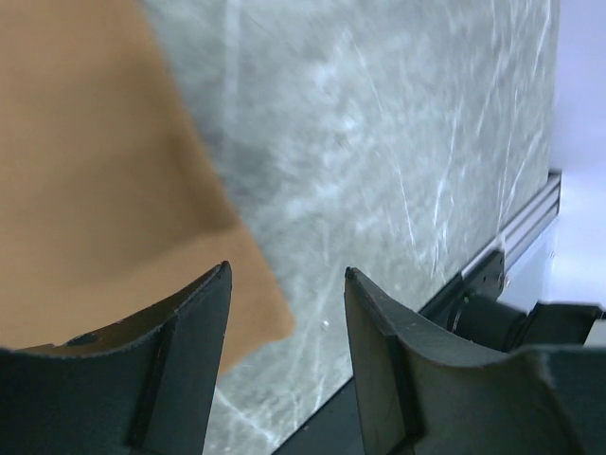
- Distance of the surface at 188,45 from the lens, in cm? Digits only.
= 17.7
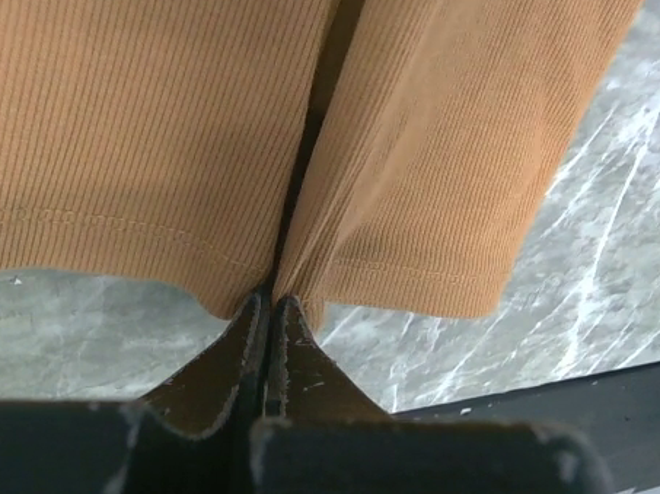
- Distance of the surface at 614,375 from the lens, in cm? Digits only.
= 29.7
